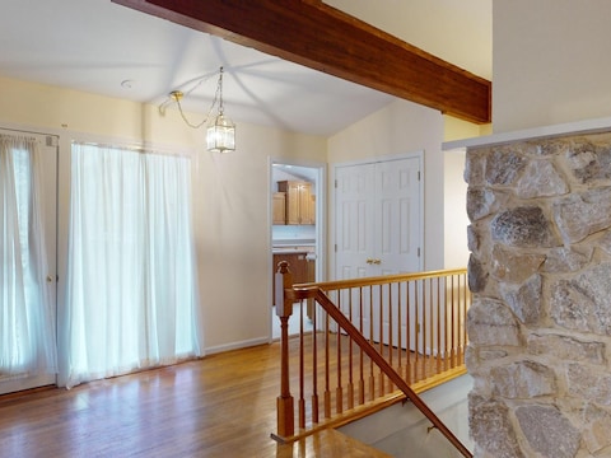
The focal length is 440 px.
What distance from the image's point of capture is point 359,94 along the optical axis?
442 cm

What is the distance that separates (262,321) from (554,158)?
12.4 feet

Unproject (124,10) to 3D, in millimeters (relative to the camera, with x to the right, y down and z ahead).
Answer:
(-1118, -1352, 2781)

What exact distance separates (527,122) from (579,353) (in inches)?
34.2

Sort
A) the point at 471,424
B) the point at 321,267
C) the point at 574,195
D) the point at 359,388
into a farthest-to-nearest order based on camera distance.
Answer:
the point at 321,267
the point at 359,388
the point at 471,424
the point at 574,195

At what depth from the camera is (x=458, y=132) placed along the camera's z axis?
4369 millimetres

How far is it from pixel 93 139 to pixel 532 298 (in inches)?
140

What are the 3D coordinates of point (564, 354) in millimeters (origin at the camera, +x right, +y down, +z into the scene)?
(926, 447, 1535)

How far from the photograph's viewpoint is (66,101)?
3.69 meters

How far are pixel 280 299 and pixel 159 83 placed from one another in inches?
86.1

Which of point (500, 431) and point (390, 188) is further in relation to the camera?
point (390, 188)

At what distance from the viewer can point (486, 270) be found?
1.75 m

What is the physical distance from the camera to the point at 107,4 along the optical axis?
2713 mm

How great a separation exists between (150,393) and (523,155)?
10.2ft

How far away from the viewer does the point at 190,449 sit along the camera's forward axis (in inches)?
101

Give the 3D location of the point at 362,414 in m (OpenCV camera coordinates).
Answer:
(0.39, 1.27, 3.01)

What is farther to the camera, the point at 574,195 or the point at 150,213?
the point at 150,213

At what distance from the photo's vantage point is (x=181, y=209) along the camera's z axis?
4232 mm

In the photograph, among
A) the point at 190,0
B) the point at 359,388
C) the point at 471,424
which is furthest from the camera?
the point at 359,388

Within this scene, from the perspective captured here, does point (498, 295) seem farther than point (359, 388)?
No

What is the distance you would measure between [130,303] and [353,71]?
2.71 m

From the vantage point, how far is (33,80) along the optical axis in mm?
3502

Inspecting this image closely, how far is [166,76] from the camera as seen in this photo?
143 inches
